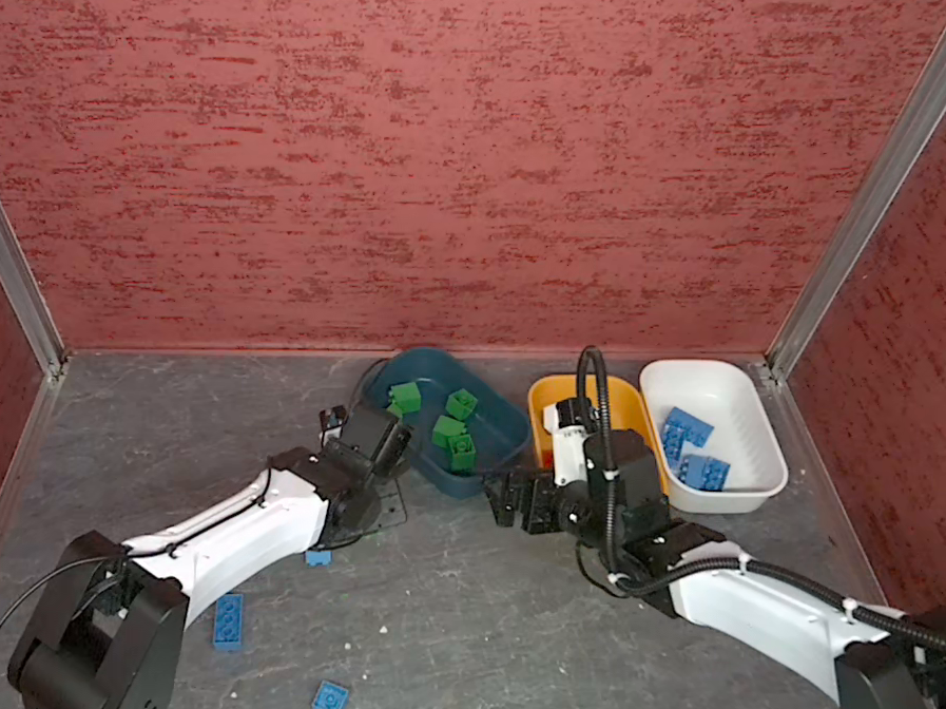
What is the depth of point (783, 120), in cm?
95.8
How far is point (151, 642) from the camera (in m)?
0.476
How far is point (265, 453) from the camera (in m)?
1.123
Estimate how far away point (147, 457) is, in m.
1.112
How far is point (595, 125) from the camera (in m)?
0.954
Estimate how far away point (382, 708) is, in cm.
88.5
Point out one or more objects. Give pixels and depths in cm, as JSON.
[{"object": "green brick", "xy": [448, 432], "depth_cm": 110.6}, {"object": "blue long brick", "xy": [330, 698], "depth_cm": 87.5}]
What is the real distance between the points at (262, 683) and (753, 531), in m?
0.683
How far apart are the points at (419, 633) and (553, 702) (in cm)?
17.5
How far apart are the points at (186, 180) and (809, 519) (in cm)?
96.6
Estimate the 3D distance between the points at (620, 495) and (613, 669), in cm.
31.7
